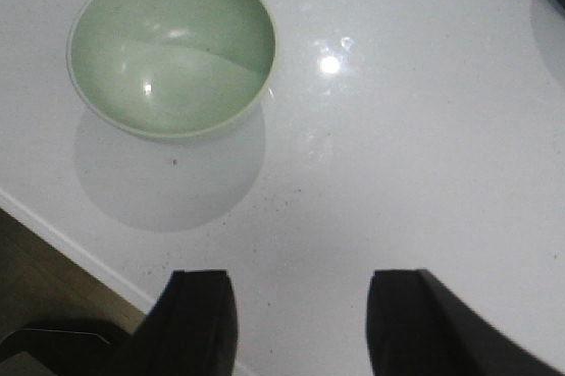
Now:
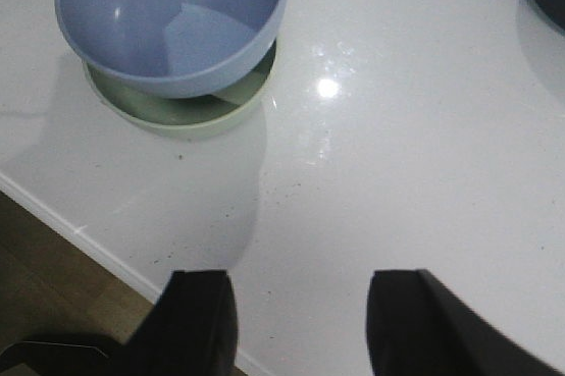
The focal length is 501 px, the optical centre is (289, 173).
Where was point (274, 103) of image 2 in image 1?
[274, 104]
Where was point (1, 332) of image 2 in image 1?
[2, 319]
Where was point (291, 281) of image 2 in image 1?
[290, 294]
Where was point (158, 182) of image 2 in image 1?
[151, 189]
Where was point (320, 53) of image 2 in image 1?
[322, 49]
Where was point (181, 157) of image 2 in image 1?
[174, 162]
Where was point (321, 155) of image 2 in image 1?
[322, 159]
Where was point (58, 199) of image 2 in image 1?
[47, 206]
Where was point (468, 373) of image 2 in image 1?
on the gripper
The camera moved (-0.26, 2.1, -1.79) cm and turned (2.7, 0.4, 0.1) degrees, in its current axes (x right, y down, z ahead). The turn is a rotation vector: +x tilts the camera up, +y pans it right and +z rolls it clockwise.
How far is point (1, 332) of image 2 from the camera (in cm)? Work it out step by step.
In image 1: (2, 319)
Lens distortion: small
Without the rotation = (2, 319) rotated by (-2.7, -0.4, -0.1) degrees = (-7, 346)
Shift in y = 346 - 332 = 14 px
Pixels from centre = 346 - 173 = 173 px
Depth = (focal length * move down - pixels from centre * move ahead) / shift = (501 * 2.1 - 173 * (-1.79)) / 14 = (1052.1 - (-309.67)) / 14 = 1361.77 / 14 = 97.3 cm
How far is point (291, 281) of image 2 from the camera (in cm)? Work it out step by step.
In image 1: (290, 294)
Lens distortion: small
Without the rotation = (290, 294) rotated by (-2.7, -0.4, -0.1) degrees = (287, 319)
Shift in y = 319 - 281 = 38 px
Pixels from centre = 319 - 173 = 146 px
Depth = (focal length * move down - pixels from centre * move ahead) / shift = (501 * 2.1 - 146 * (-1.79)) / 38 = (1052.1 - (-261.34)) / 38 = 1313.44 / 38 = 34.6 cm
